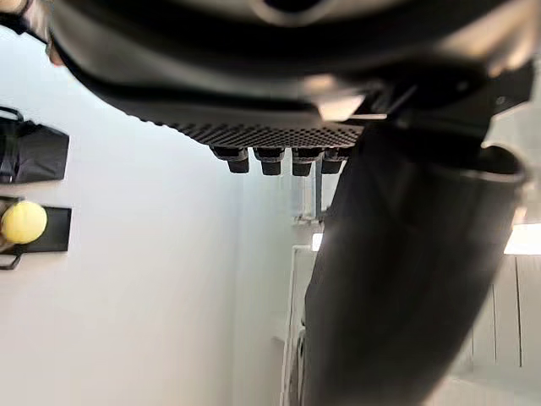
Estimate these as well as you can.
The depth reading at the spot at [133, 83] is 4.7 centimeters.
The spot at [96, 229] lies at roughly 130.9 centimeters from the camera.
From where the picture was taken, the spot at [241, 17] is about 3.6 centimeters away.
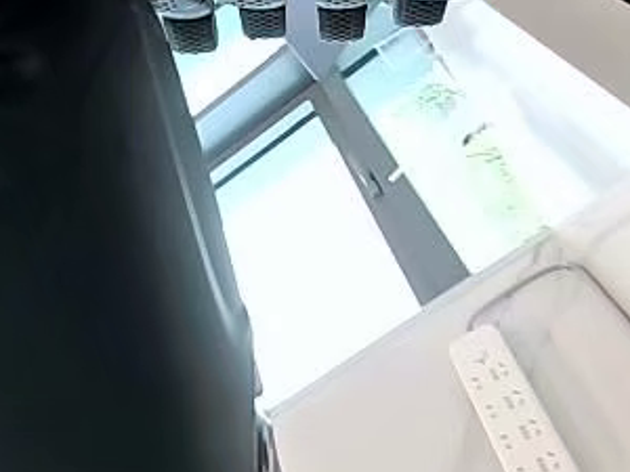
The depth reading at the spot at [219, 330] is 6.7 centimeters.
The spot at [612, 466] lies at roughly 73.7 centimeters from the camera.
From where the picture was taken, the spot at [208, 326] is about 6.5 centimeters away.
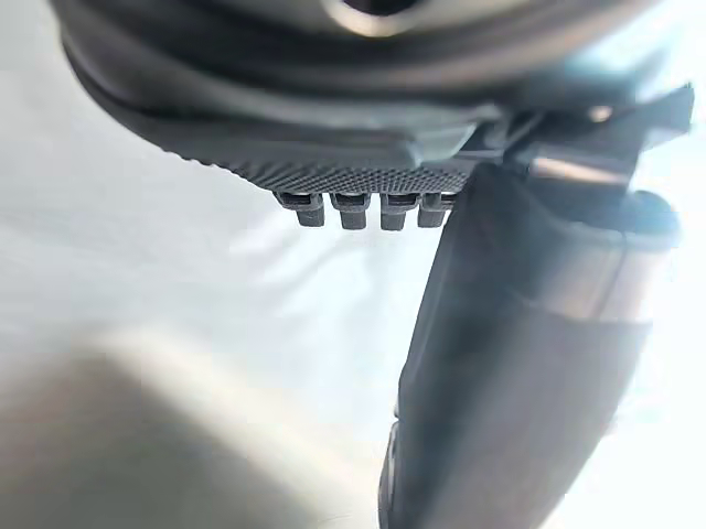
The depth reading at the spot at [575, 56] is 3.7 centimeters.
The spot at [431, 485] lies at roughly 5.4 centimeters from the camera.
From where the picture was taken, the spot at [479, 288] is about 4.5 centimeters away.
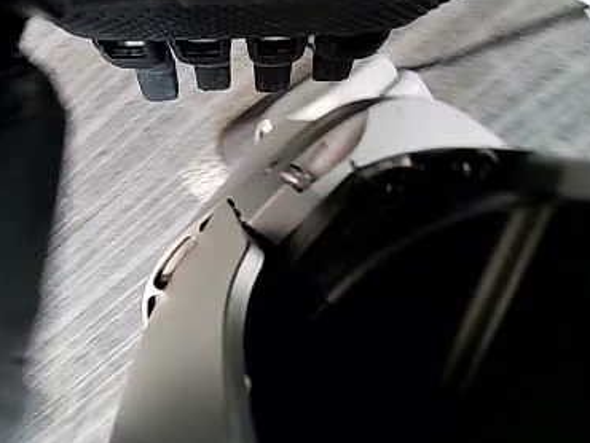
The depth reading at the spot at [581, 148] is 69.4 centimeters.
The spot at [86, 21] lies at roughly 5.9 centimeters from the camera.
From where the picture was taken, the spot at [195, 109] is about 59.9 centimeters away.
